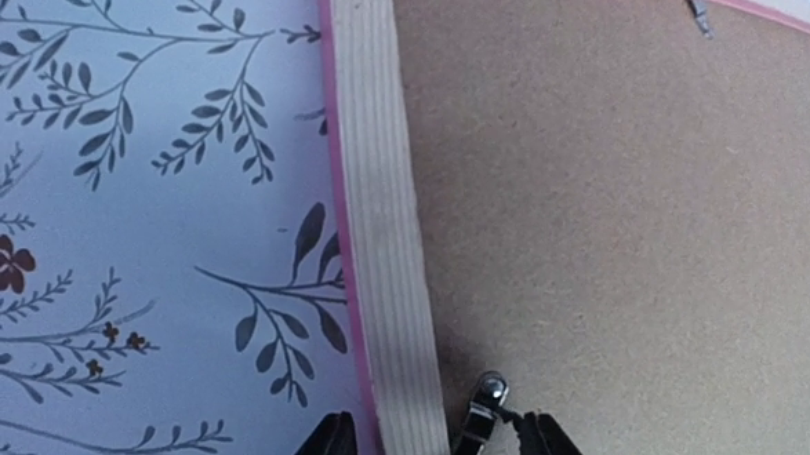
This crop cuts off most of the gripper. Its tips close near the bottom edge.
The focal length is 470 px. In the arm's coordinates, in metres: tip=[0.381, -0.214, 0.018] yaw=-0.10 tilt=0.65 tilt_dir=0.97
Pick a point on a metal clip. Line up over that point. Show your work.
Metal clip: pixel (479, 418)
Where the gripper would land: (428, 425)
Gap right in the image: about 0.014 m
Gap up in the image: about -0.001 m
Image right, in the arm's axes = (cos(yaw), sin(yaw)) = (cos(-0.10), sin(-0.10)) = (0.995, -0.100)
Image up, in the arm's axes = (-sin(yaw), cos(yaw)) = (0.100, 0.995)
Move = gap right * image right + gap up * image up = 0.014 * (0.995, -0.100) + (-0.001) * (0.100, 0.995) = (0.014, -0.002) m
New position = tip + move = (0.381, -0.214) + (0.014, -0.002) = (0.395, -0.216) m
Length of the move = sqrt(0.014^2 + (-0.002)^2) = 0.014 m
Lined up before the move (within 0.02 m)? 0.014 < 0.02, so yes
